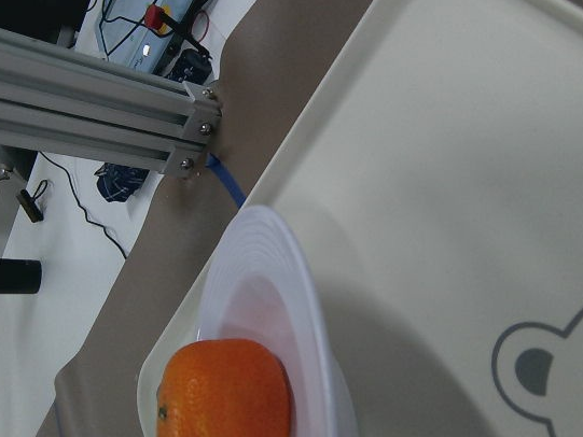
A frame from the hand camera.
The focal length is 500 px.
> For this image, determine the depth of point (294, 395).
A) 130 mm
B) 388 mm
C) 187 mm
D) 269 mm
C)
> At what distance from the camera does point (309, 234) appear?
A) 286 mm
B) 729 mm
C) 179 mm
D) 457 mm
A)
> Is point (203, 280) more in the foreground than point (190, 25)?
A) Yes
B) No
A)
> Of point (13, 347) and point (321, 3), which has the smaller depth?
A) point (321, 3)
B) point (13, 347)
A)
